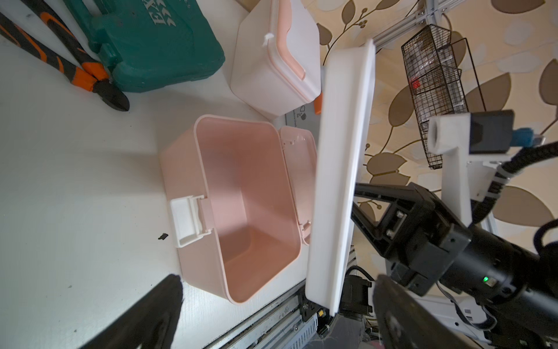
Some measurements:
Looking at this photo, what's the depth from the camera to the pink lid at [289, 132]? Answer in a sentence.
The camera is 0.353 m from the pink lid at [289, 132].
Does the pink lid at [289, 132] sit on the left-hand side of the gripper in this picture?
No.
